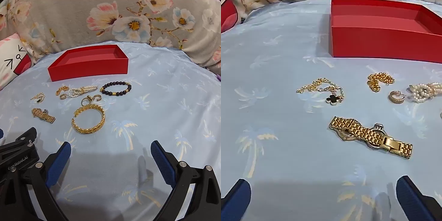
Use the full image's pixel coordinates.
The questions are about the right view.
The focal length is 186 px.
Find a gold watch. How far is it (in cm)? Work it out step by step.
Position in the image: (370, 137)
Endpoints: (329, 123), (412, 147)
Size in pixels = sqrt((412 - 329)**2 + (147 - 123)**2) = 86 px
Physical size ~ 7.6 cm
Depth = focal length * physical size / size in pixels = 186 * 7.6 / 86 = 16.4 cm
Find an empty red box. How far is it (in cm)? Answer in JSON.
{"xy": [397, 46], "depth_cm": 23.6}
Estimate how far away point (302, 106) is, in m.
0.192
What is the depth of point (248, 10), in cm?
53.1
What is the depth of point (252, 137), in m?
0.166
